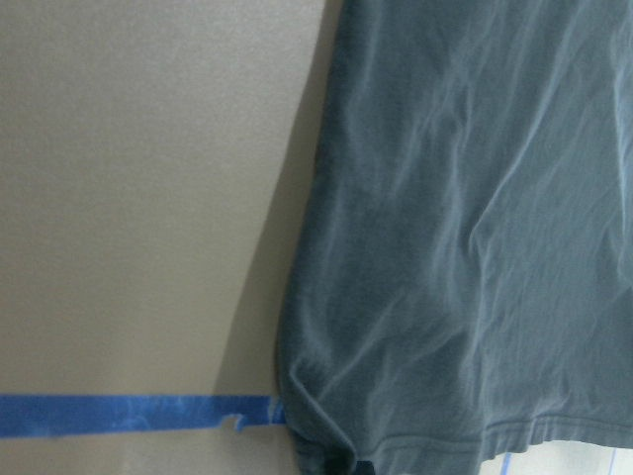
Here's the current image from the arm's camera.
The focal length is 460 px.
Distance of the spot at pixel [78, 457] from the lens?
11.1cm
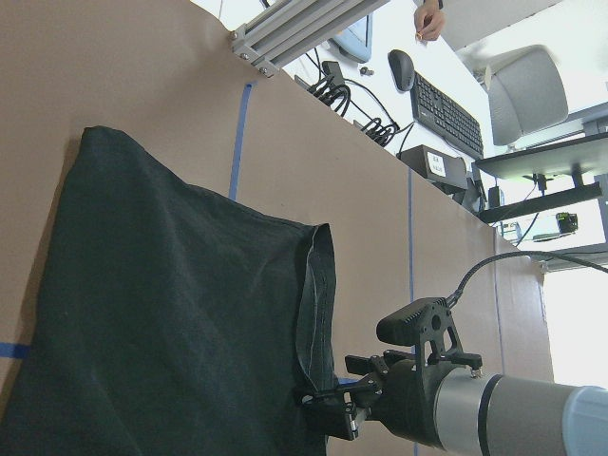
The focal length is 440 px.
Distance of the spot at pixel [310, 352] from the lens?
53.7cm
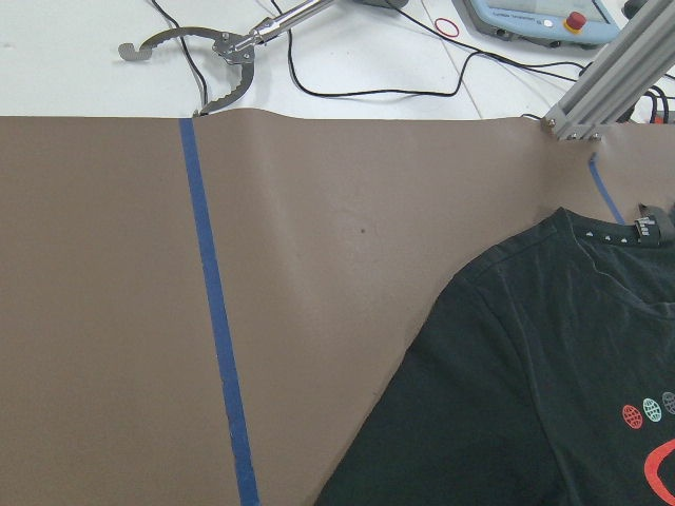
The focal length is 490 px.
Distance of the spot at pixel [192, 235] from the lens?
33.8cm
